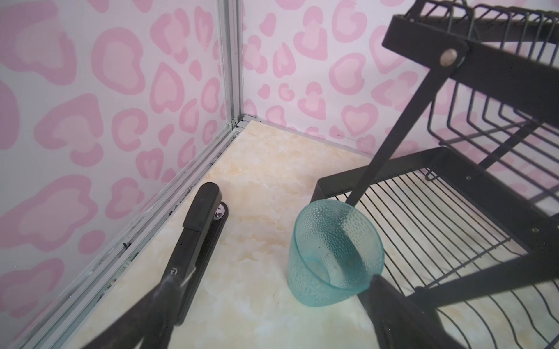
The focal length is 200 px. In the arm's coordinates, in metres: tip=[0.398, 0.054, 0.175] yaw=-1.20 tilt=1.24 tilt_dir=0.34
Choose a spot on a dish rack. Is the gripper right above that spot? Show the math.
Dish rack: at (461, 202)
Going straight down, the gripper lands at: (254, 338)
Offset right in the image ≈ 0.351 m
Offset up in the image ≈ 0.172 m
Image right, in the arm's axes = (cos(yaw), sin(yaw)) = (cos(-1.20), sin(-1.20)) = (0.362, -0.932)
Image up, in the arm's axes = (-sin(yaw), cos(yaw)) = (0.932, 0.362)
Move = offset right · image right + offset up · image up = 0.351 · (0.362, -0.932) + 0.172 · (0.932, 0.362) = (0.287, -0.265) m
Goal = tip + move = (0.398, 0.054) + (0.287, -0.265) = (0.685, -0.211) m
Distance to move = √(0.287² + (-0.265)²) = 0.391 m
Lined up (within 0.02 m)? 0.391 ≥ 0.02, so no
